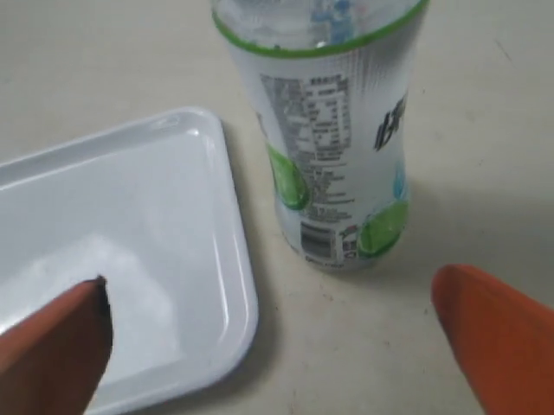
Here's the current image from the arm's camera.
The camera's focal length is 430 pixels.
Relative to my fingers, the bottle at (324, 65) is on my right.
For the fingertips to be even with the bottle at (324, 65), the arm must advance 2.8 cm.
